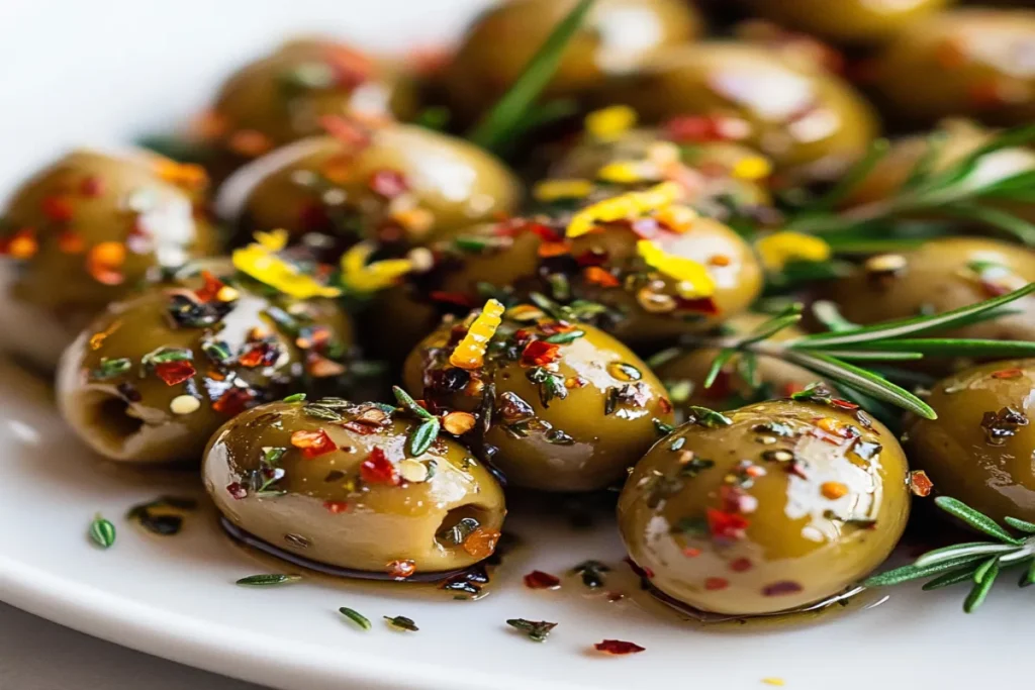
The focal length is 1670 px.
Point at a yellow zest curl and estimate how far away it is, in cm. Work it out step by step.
Pixel: (624, 207)
Endpoints: (568, 225), (682, 188)
Apparent size = √((682 - 568)² + (225 - 188)²) = 120 px
Physical size ≈ 1.1 cm
Distance = focal length × physical size / apparent size = 1670 × 1.1 / 120 = 15.3 cm
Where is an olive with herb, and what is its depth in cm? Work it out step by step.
Pixel: (355, 487)
Endpoints: (206, 455), (502, 522)
Apparent size = √((502 - 206)² + (522 - 455)²) = 303 px
Physical size ≈ 2.4 cm
Distance = focal length × physical size / apparent size = 1670 × 2.4 / 303 = 13.2 cm
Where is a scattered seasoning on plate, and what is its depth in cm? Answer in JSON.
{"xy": [268, 579], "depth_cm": 13.4}
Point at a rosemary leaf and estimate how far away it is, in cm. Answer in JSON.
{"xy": [975, 519], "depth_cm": 13.1}
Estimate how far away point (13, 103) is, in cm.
18.9
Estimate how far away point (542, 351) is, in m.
0.138
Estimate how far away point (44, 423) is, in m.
0.156
